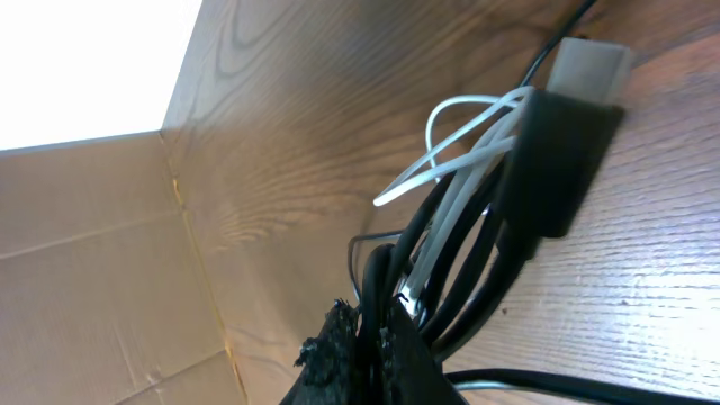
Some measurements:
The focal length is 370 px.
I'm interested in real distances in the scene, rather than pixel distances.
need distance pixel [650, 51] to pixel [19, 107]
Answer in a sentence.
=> It comes to 91.1cm.
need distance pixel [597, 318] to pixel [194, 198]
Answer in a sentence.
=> It comes to 82.0cm.
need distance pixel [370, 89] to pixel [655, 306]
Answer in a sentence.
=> It comes to 22.8cm.
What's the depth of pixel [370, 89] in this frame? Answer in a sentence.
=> Its depth is about 29.4cm.
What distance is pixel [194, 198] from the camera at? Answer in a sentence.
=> The depth is 84.0cm.
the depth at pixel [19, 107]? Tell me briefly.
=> Depth: 66.6cm.
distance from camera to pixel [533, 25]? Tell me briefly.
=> Close to 18.7cm.
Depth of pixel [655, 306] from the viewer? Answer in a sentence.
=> I'd say 17.6cm.
